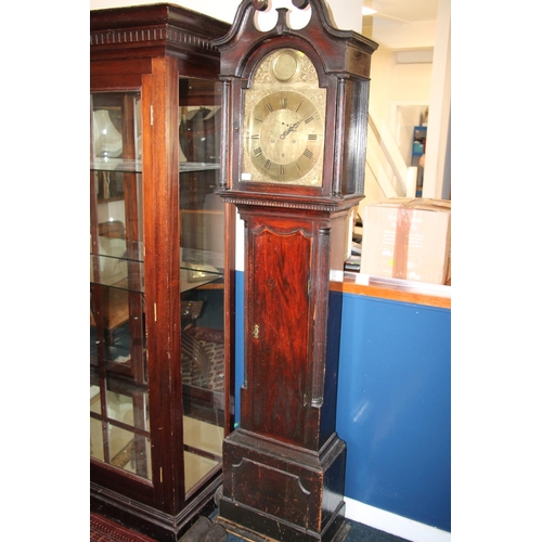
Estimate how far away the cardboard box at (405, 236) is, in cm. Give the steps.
Edge pixels: (362, 241), (450, 241)
Actual size ~ 30.5 cm
Size in pixels = 450 - 362 = 88 px
Focal length ~ 520 px
Depth = focal length * actual size / size in pixels = 520 * 30.5 / 88 = 180.2 cm
